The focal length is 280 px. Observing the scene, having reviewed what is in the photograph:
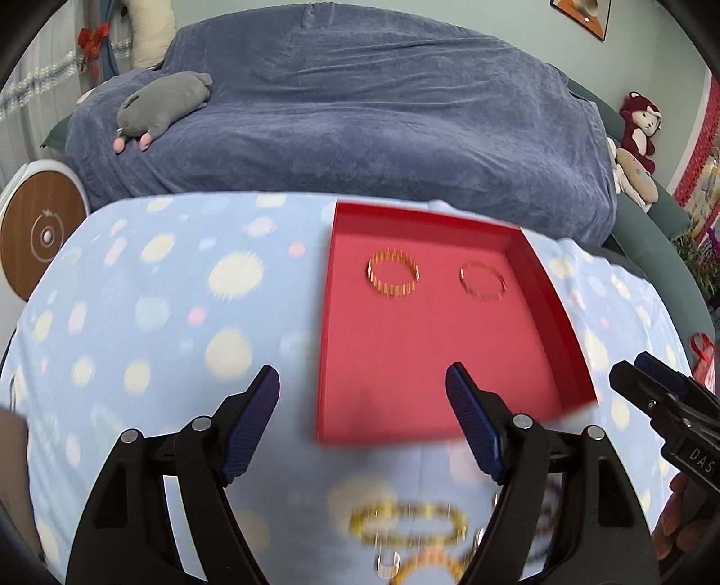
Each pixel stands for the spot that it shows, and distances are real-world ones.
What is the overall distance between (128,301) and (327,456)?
0.875 feet

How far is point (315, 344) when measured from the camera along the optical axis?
23.6 cm

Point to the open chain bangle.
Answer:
(393, 279)

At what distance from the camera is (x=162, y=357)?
20.3cm

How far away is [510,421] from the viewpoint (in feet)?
0.229

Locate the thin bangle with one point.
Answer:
(483, 281)

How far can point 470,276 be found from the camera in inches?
12.24

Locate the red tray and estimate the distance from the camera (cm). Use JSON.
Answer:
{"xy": [547, 288], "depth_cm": 25.9}

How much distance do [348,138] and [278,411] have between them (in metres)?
0.723

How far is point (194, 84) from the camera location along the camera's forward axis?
70.5cm

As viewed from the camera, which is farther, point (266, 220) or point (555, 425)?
point (266, 220)

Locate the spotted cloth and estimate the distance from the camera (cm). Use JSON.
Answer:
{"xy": [149, 288], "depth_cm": 24.6}

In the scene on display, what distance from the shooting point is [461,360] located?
24.0cm

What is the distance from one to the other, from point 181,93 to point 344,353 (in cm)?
110.5

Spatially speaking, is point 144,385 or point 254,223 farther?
point 254,223

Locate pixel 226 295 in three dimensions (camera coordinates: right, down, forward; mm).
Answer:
(-135, 3, 256)

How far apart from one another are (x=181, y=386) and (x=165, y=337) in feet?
0.183

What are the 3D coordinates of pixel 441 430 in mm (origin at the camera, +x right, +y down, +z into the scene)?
(65, 111, 197)

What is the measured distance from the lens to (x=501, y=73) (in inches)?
32.79

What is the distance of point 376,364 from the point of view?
230 millimetres

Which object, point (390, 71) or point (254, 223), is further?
point (390, 71)
